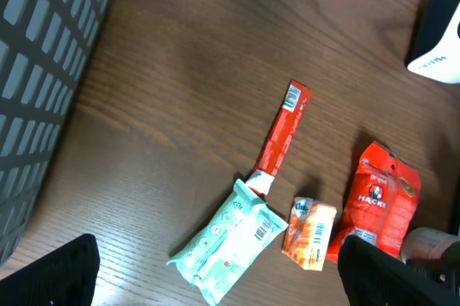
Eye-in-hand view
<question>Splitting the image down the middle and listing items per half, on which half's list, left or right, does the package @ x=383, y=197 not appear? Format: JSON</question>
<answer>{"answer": "left"}</answer>
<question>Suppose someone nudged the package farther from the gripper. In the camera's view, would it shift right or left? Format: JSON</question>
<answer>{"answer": "right"}</answer>
